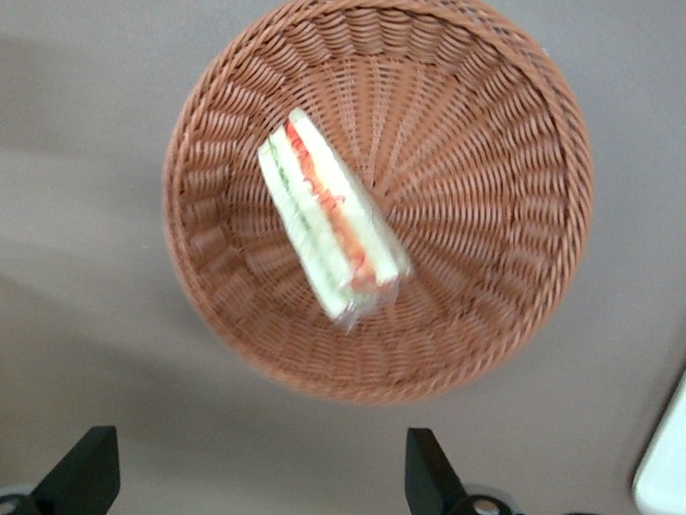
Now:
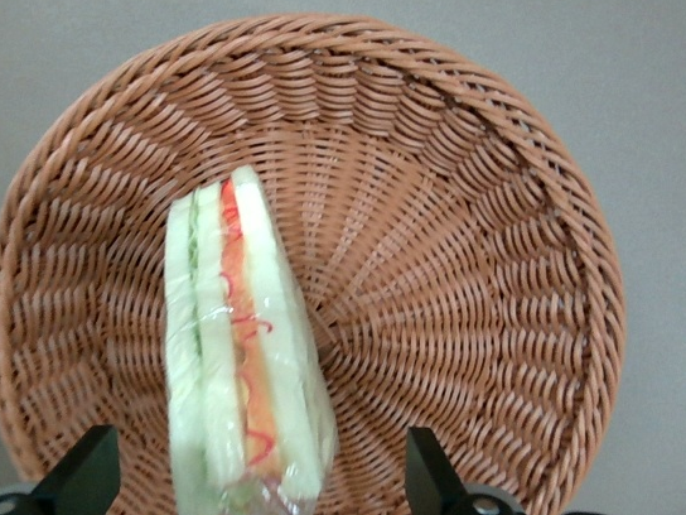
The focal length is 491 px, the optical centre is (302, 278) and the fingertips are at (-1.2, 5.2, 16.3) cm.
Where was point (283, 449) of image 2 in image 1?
[370, 257]
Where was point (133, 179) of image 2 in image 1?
[227, 144]
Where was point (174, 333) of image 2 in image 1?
[290, 222]
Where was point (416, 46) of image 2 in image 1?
out of view
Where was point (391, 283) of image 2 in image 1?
[417, 150]
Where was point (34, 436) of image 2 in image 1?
[225, 322]
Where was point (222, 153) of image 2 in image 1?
[277, 105]
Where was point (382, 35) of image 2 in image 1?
out of view
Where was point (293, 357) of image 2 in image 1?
[361, 210]
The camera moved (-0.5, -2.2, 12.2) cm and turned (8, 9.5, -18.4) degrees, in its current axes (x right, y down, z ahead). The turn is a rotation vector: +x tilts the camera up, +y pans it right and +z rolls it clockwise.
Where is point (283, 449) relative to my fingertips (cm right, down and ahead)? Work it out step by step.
In image 1: (370, 257)
Lens distortion: small
Corrected for the turn = (370, 257) rotated by (-8, -9.5, 18.4) degrees = (282, 334)
Shift in y = 334 − 449 = -115 px
Pixels from centre = 334 − 278 = 56 px
Depth = (focal length × move down − pixels from centre × move ahead) / shift = (491 × (-2.2) − 56 × 12.2) / (-115) = (-1080.2 − 683.2) / (-115) = -1763.4 / (-115) = 15.3 cm
Right of the camera = (x − centre x) × depth / focal length = (283 − 302) × 15.3 / 491 = -0.6 cm
Down from the camera = (y − centre y) × depth / focal length = (449 − 278) × 15.3 / 491 = 5.3 cm
From the fingertips = (right, down, depth) − fingertips = (-0.6, 5.3, 15.3) − (-1.2, 5.2, 16.3) = (0.6, 0.1, -1.0) cm
Would closing now pinch that exact spot? yes
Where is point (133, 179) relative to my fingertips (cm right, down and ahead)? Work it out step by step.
In image 1: (227, 144)
Lens distortion: small
Corrected for the turn = (227, 144) rotated by (-8, -9.5, 18.4) degrees = (182, 182)
Shift in x = 182 − 133 = 49 px
Pixels from centre = 182 − 302 = -120 px
Depth = (focal length × move right − pixels from centre × move ahead) / shift = (491 × (-0.5) − (-120) × 12.2) / 49 = (-245.5 − (-1464)) / 49 = 1218.5 / 49 = 24.9 cm
Right of the camera = (x − centre x) × depth / focal length = (133 − 302) × 24.9 / 491 = -8.6 cm
Down from the camera = (y − centre y) × depth / focal length = (179 − 278) × 24.9 / 491 = -5.0 cm
From the fingertips = (right, down, depth) − fingertips = (-8.6, -5.0, 24.9) − (-1.2, 5.2, 16.3) = (-7.4, -10.2, 8.6) cm
Would closing now pinch that exact spot? no
